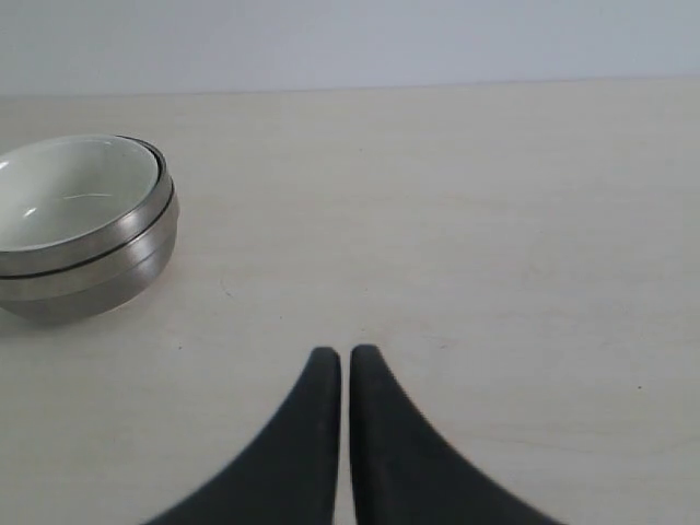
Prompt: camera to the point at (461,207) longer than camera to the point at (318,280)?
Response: yes

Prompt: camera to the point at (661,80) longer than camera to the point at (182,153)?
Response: yes

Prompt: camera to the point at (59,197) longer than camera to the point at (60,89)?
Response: no

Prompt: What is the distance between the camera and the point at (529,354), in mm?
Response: It's about 319 mm away.

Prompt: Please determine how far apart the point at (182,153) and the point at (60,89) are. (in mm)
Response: The distance is about 247 mm.

